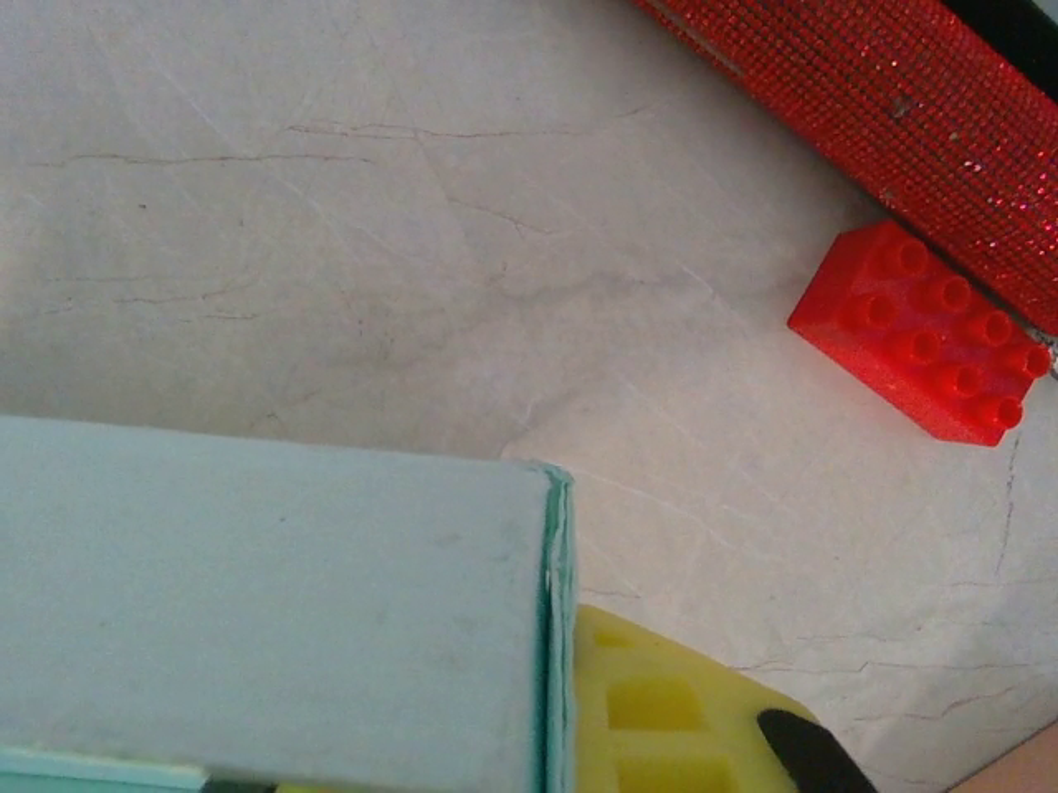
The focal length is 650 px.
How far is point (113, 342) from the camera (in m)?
0.146
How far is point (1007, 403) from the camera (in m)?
0.173
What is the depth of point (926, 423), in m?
0.188
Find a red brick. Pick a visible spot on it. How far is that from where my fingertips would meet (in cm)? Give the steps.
Where the fingertips would meet: pixel (531, 643), depth ~ 9.3 cm
Red brick: pixel (918, 356), depth ~ 16.8 cm
Forward = object depth - fingertip depth = 16.8 - 9.3 = 7.5 cm
Right of the fingertips ~ 10.2 cm
Down from the fingertips ~ -4.6 cm
Total distance = sqrt(forward**2 + right**2 + down**2) = sqrt(7.5**2 + 10.2**2 + (-4.6)**2) = 13.5 cm
